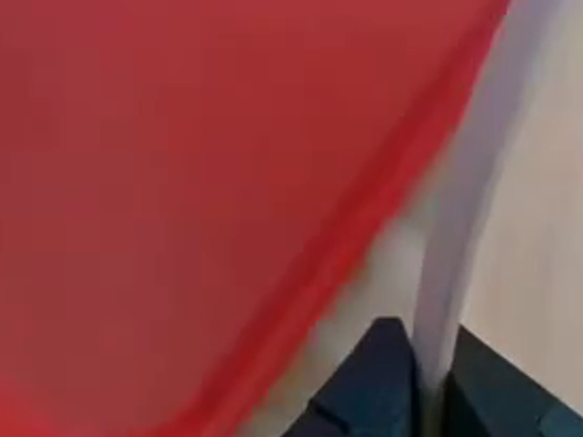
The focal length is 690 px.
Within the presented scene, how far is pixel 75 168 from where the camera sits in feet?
0.940

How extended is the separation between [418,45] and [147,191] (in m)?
0.128

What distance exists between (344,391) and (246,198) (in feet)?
0.678

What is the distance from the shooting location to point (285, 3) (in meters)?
0.295

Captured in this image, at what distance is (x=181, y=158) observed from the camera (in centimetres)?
28.5

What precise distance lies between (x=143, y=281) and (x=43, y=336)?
1.71 inches

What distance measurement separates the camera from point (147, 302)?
0.902 ft

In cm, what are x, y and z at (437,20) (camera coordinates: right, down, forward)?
(6.3, -8.5, 29.0)

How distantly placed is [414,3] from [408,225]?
0.319 feet

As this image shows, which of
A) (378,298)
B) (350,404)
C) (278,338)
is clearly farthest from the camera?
(378,298)

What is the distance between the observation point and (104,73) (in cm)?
29.4

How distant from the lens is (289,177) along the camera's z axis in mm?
281

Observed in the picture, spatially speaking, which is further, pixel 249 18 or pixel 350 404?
pixel 249 18

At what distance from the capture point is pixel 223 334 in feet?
0.887

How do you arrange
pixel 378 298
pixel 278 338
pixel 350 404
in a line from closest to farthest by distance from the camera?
pixel 350 404 → pixel 278 338 → pixel 378 298

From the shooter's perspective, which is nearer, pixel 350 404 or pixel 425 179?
pixel 350 404

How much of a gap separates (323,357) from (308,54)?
0.125 metres

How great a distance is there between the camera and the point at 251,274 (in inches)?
10.80

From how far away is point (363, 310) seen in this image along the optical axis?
0.271 m

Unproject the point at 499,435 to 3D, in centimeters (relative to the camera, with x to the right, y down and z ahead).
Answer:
(2.1, 2.2, 6.6)

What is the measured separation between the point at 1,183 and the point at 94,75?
58 mm

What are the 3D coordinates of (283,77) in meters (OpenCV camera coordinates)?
(-0.003, -0.059, 0.289)

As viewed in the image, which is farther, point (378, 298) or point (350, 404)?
point (378, 298)
